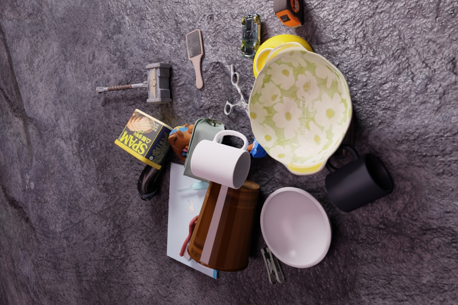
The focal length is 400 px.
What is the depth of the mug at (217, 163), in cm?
77.2
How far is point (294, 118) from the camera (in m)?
0.645
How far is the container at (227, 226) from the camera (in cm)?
83.3
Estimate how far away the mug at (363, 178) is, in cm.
65.4
